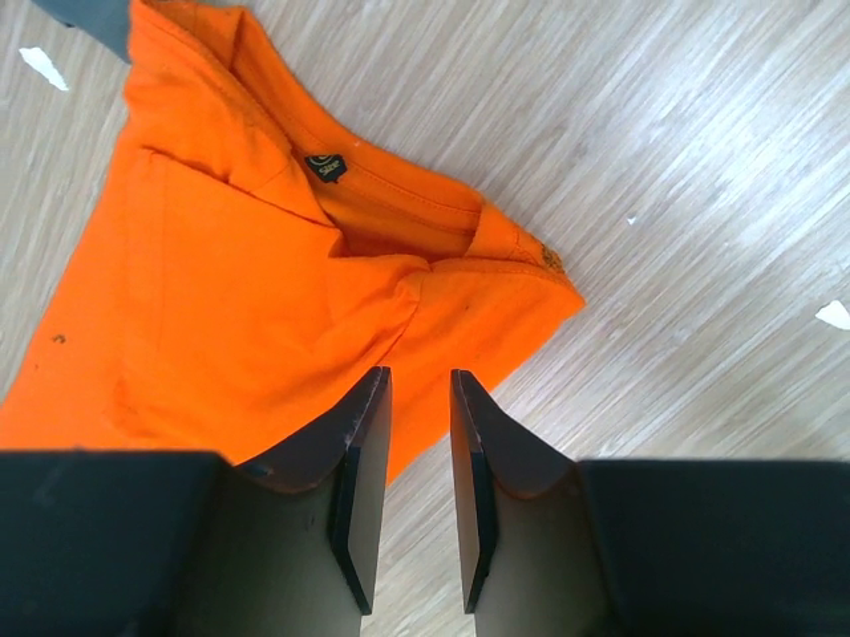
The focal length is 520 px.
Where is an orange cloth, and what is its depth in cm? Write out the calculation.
Position in the image: (234, 285)
Edge pixels: (92, 218), (526, 357)
Apparent size = sqrt((526 - 92)^2 + (357 - 218)^2) = 456 px
True size: about 23.2 cm
Depth = focal length * true size / apparent size = 520 * 23.2 / 456 = 26.5 cm
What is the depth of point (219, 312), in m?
0.26
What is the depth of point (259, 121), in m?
0.22
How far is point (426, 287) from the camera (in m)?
0.22
